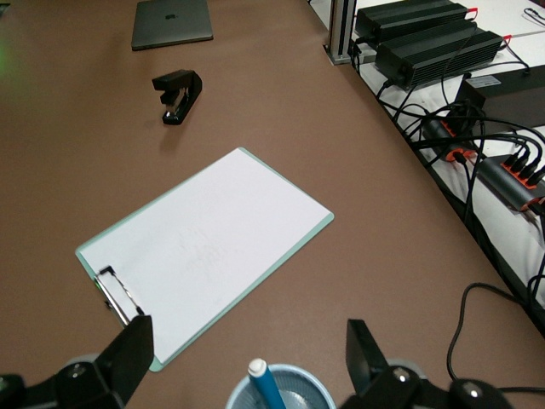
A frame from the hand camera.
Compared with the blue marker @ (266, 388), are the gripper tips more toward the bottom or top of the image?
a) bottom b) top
b
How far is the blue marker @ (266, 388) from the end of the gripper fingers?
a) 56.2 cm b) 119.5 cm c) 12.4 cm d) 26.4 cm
c
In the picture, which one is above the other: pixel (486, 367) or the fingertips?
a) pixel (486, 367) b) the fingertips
b
